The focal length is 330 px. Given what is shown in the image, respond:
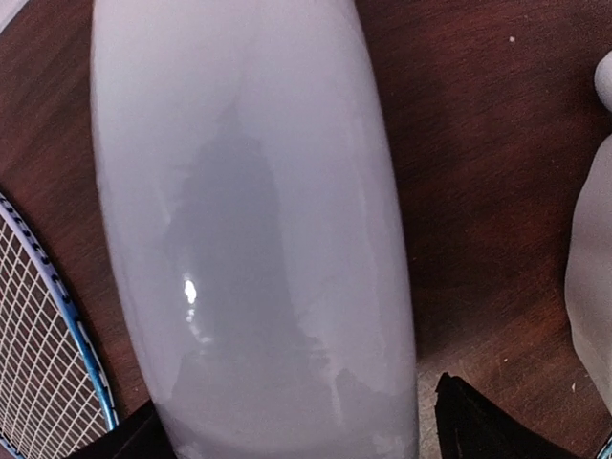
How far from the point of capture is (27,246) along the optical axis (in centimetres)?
10.9

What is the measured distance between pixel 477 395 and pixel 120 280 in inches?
3.75

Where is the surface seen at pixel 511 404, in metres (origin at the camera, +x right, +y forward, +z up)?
(0.086, 0.106, -0.076)

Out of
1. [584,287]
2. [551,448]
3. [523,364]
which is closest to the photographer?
[551,448]

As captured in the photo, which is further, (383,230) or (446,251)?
(446,251)

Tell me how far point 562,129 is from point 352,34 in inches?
3.76

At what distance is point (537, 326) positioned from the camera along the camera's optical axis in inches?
4.02

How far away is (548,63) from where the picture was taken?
9.3cm

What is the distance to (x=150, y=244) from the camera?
0.057 meters

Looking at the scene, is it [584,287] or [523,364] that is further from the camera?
[523,364]

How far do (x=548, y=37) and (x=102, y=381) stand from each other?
24.1 cm

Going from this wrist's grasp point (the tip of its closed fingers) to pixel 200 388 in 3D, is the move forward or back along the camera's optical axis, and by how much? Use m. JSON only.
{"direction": "back", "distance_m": 0.033}

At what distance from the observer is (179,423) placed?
2.41 inches

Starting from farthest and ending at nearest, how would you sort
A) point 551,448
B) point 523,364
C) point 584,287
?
point 523,364, point 584,287, point 551,448

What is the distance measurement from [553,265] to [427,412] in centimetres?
7.5

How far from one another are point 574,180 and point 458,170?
5.3 centimetres

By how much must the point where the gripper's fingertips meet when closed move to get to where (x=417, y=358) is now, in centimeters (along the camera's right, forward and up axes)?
(3.7, 1.5, 0.7)

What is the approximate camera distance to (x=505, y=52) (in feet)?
0.309

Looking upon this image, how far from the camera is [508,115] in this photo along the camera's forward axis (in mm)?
97

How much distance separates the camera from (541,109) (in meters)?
0.095

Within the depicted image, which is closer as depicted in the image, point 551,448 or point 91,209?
point 551,448

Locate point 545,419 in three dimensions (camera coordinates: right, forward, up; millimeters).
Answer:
(110, 105, -89)

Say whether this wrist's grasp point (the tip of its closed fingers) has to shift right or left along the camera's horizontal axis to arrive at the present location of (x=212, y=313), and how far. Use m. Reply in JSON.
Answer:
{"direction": "left", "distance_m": 0.020}

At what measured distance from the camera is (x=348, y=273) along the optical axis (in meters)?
0.059

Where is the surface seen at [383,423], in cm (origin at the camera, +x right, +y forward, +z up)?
(1.6, 6.1, -4.3)

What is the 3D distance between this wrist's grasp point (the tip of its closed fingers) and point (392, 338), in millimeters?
46

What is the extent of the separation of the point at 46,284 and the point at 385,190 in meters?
0.144
